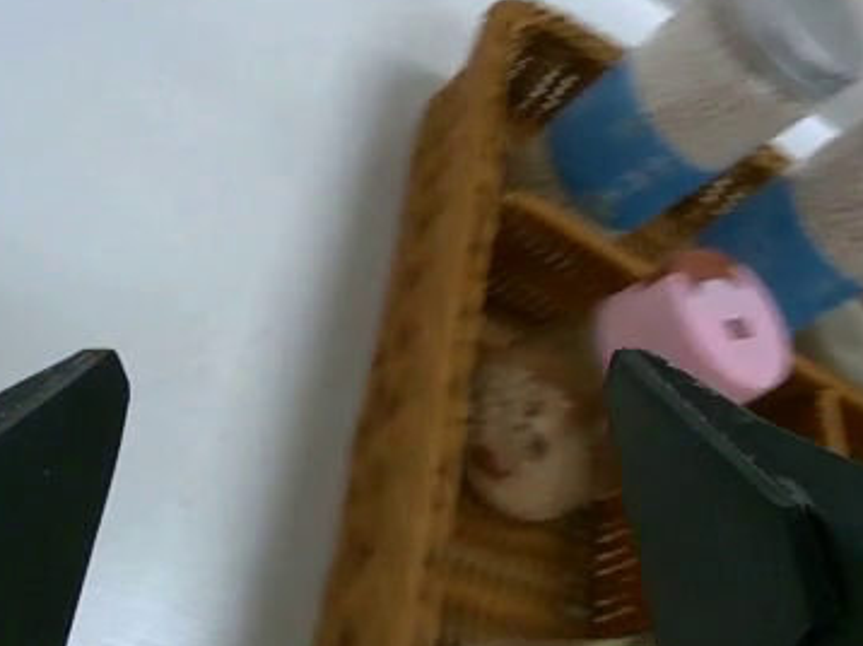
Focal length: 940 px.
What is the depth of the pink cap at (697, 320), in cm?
28.2
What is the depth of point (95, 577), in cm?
26.1
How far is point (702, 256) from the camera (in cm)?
28.5
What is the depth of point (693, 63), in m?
0.325
